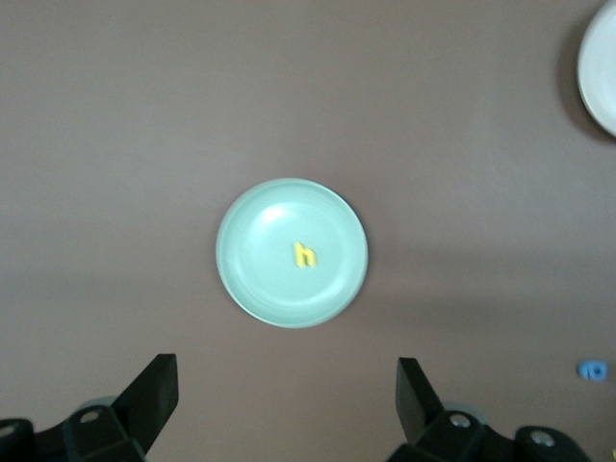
[request] left or right of the jaws: the green plate near (241,278)
[reply] left
[request] Please estimate how far the green plate near (241,278) lies ahead of the gripper tips along its pointing axis. Answer in cm.
[reply] 35.5
